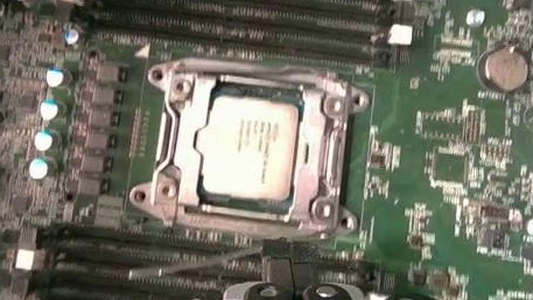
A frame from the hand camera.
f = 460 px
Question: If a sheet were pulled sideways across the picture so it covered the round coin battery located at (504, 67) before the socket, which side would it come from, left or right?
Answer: right

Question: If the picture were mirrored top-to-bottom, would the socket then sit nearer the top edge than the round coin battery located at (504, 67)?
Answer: yes

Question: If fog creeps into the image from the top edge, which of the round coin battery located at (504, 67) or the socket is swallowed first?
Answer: the round coin battery

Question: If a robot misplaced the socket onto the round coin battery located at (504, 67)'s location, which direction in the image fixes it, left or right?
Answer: left

